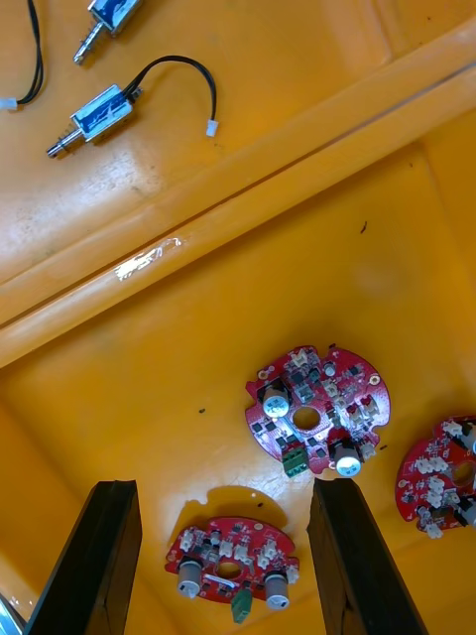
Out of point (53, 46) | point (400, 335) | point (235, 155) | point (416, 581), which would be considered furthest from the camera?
point (416, 581)

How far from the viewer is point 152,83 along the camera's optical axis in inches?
8.27

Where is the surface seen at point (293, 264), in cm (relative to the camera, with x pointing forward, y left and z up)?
(23.7, -3.9, 2.6)

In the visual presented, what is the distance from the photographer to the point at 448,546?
281mm

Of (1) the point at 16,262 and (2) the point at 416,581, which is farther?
(2) the point at 416,581

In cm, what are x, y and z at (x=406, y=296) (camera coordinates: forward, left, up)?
(24.6, -11.2, 0.8)

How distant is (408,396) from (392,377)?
0.019 meters

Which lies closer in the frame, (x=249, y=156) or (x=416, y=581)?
(x=249, y=156)

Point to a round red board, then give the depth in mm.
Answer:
[212, 556], 266 mm

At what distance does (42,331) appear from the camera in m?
0.172

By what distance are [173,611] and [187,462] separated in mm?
131

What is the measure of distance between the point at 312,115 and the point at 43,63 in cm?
15.0

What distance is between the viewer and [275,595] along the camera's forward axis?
0.264m

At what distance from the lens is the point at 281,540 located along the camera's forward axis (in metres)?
0.265

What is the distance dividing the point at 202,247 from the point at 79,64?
0.426 ft

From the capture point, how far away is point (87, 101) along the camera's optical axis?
21.0 cm

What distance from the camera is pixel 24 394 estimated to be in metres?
0.246

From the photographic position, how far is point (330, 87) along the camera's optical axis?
21.5 cm
